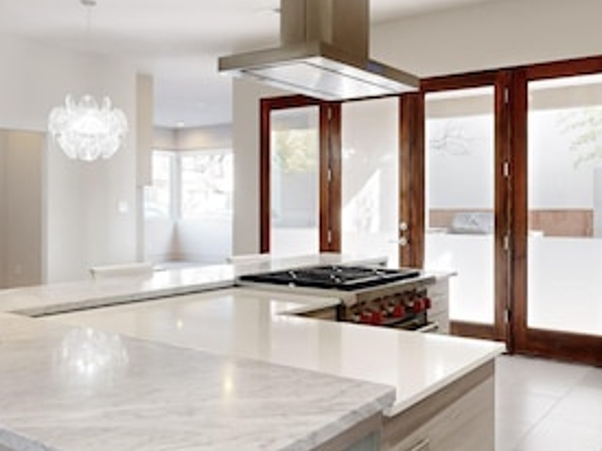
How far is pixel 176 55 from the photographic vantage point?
7.38m

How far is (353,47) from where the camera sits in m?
2.73

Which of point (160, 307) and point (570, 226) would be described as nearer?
point (160, 307)

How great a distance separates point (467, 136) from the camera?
524 cm

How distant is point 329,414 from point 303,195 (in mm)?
5517

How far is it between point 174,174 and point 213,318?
38.9 feet

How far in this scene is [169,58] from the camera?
24.6ft

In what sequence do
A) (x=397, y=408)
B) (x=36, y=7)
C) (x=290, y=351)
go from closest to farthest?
(x=397, y=408)
(x=290, y=351)
(x=36, y=7)

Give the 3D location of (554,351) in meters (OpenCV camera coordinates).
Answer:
(2.06, 1.01, 4.83)

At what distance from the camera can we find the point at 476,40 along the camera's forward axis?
5.13m

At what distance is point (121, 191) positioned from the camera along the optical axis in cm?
776

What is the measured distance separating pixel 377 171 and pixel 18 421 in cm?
502

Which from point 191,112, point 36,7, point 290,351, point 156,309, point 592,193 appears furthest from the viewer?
point 191,112

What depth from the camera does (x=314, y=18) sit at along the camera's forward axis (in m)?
2.69

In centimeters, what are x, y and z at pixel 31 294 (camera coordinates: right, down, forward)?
(-103, 26, 252)

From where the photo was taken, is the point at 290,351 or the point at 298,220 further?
the point at 298,220

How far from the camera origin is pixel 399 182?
222 inches

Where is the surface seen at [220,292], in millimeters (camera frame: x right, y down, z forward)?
(-342, 289, 2775)

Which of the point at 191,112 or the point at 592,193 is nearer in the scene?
the point at 592,193

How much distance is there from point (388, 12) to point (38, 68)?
3.87 m

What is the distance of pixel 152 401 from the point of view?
1.13m

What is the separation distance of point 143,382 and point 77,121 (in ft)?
14.9

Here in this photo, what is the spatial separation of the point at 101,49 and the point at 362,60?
209 inches
